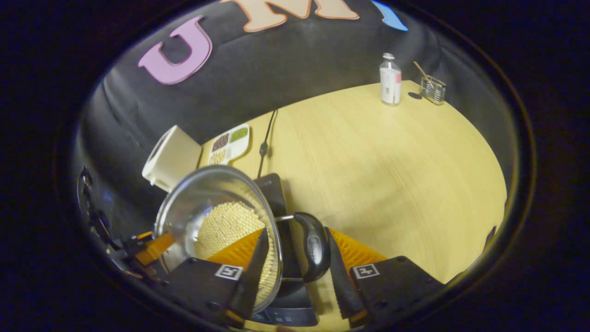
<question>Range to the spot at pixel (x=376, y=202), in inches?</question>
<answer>The depth is 8.8 in.</answer>
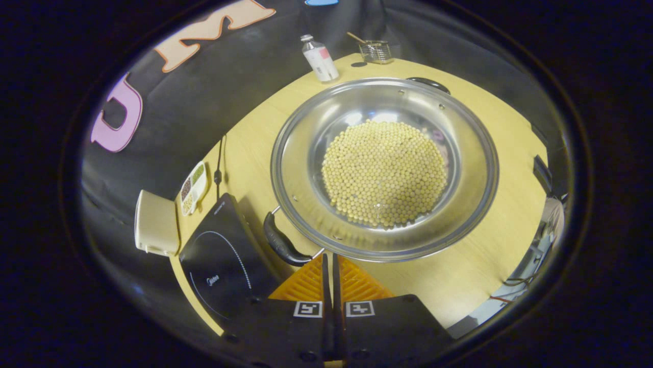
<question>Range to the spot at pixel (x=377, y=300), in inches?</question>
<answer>The depth is 2.5 in.</answer>
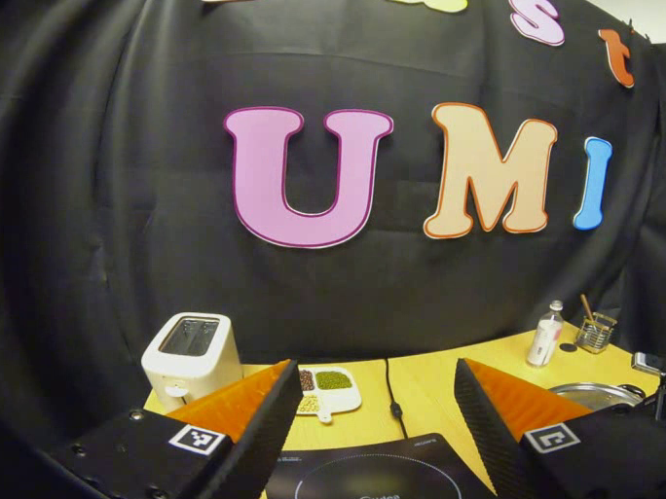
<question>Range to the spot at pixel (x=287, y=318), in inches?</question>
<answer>The depth is 24.5 in.</answer>
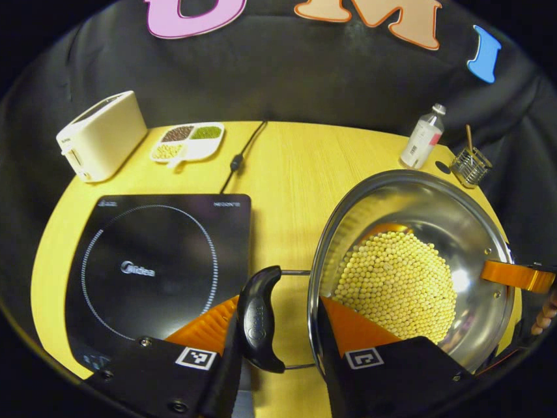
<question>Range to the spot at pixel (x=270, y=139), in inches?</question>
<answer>The depth is 16.7 in.</answer>
